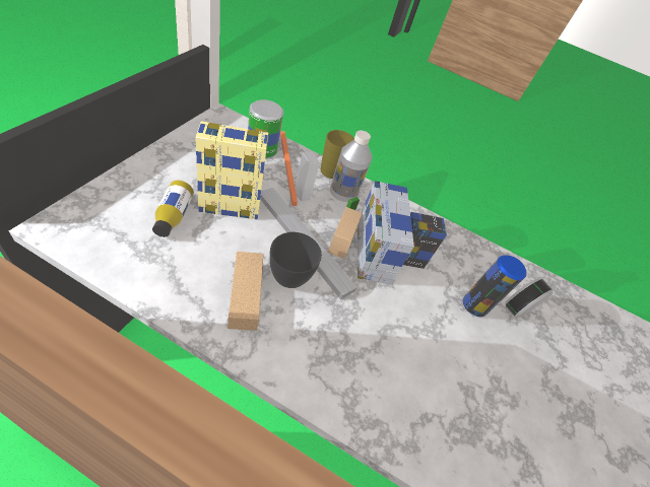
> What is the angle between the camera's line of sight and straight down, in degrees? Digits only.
42
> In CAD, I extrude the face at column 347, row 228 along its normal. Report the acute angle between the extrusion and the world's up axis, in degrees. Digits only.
0
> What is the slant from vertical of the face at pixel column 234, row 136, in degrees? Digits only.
90
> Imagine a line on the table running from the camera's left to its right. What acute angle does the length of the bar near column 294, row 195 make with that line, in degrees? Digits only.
80
